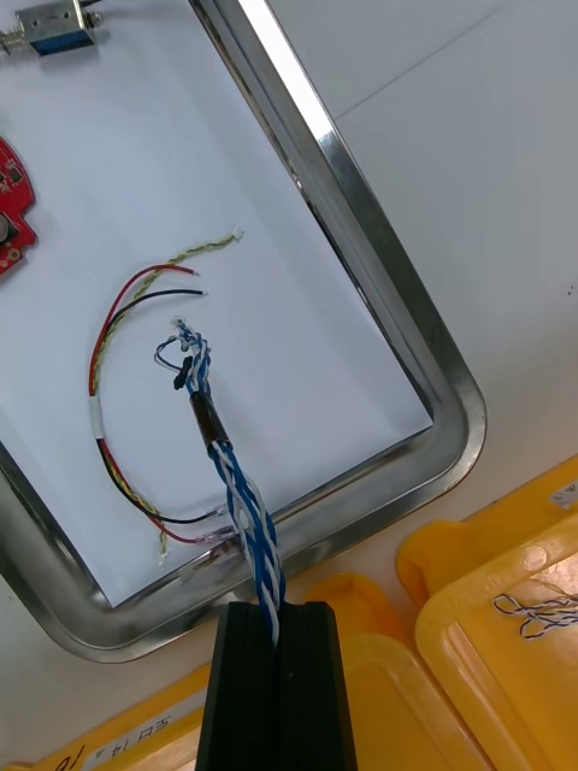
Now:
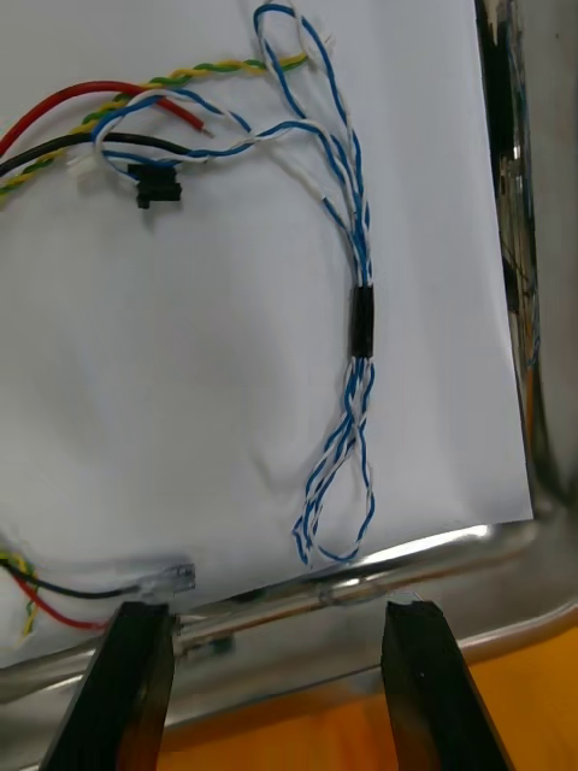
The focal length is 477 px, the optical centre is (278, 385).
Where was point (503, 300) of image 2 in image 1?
[362, 309]
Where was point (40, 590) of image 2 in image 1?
[165, 524]
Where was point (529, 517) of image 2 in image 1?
[430, 424]
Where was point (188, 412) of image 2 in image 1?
[220, 404]
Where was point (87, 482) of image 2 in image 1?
[179, 453]
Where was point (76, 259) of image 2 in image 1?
[155, 343]
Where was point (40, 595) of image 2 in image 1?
[166, 527]
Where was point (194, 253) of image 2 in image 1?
[205, 327]
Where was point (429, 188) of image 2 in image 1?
[303, 269]
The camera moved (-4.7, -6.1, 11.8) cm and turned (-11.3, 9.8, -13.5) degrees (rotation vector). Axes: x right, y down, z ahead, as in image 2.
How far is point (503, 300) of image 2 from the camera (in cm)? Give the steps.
Match in image 1: (362, 309)
Lens distortion: small
With the camera's turn undone = (362, 309) rotated by (11.3, -9.8, 13.5) degrees = (309, 224)
Disparity in x = 309 - 503 = -194 px
Pixels from centre = 309 - 278 = 31 px
Depth = (focal length * move right - pixels from centre * move ahead) / disparity = (477 * (-4.7) - 31 * 11.8) / (-194) = (-2241.9 - 365.8) / (-194) = -2607.7 / (-194) = 13.4 cm
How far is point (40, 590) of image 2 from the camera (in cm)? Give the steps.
Match in image 1: (165, 524)
Lens distortion: small
With the camera's turn undone = (165, 524) rotated by (11.3, -9.8, 13.5) degrees = (60, 392)
Disparity in y = 392 - 590 = -198 px
Pixels from centre = 392 - 385 = 7 px
Depth = (focal length * move down - pixels from centre * move ahead) / disparity = (477 * (-6.1) - 7 * 11.8) / (-198) = (-2909.7 - 82.6) / (-198) = -2992.3 / (-198) = 15.1 cm
